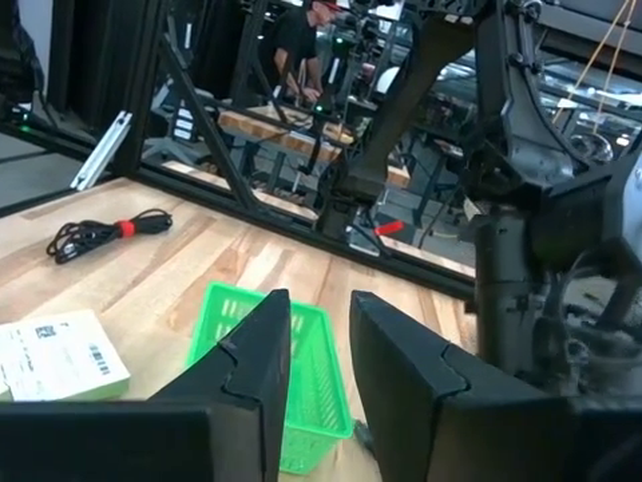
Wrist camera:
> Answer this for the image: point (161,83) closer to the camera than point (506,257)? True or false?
false
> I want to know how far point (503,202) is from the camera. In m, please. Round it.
About 0.33 meters.
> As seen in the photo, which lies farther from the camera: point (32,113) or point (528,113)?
Looks like point (32,113).
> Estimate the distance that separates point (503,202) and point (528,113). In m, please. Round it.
It comes to 0.09 meters.
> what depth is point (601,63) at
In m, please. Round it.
It's roughly 3.84 meters from the lens.
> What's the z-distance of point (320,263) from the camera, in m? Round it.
0.65 meters from the camera.
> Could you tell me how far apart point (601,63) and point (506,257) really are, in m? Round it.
Best guess: 4.44 meters.
